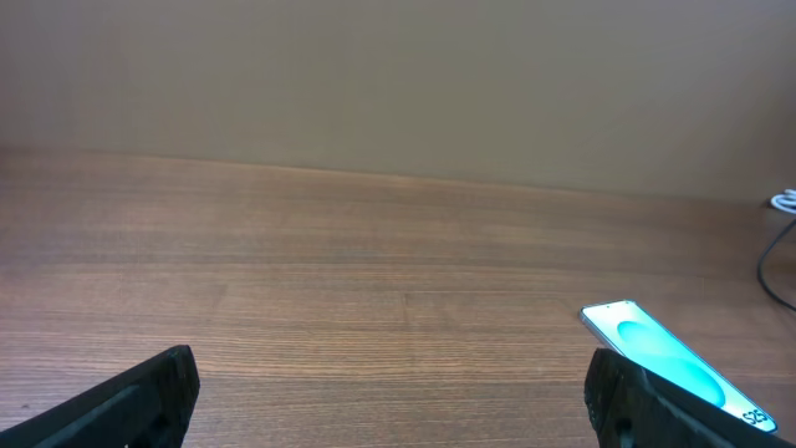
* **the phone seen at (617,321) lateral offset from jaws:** Right by 20.9 centimeters.
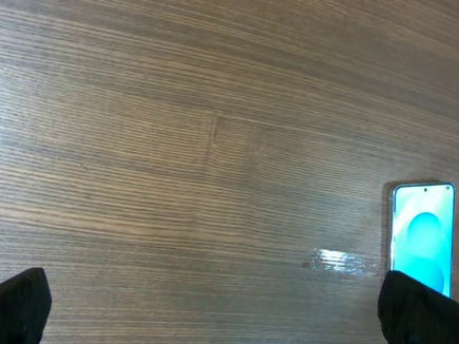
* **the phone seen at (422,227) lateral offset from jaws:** Right by 18.4 centimeters.
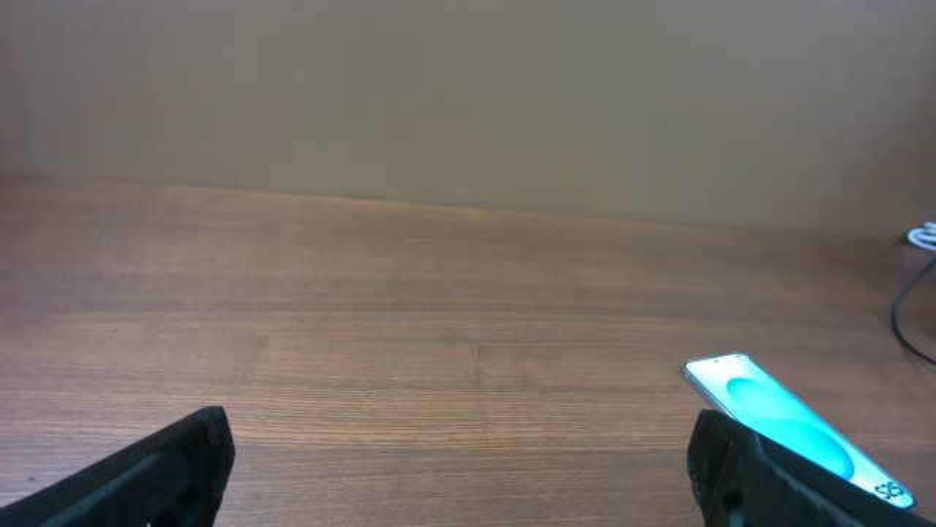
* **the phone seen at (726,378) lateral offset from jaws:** Right by 20.9 centimeters.
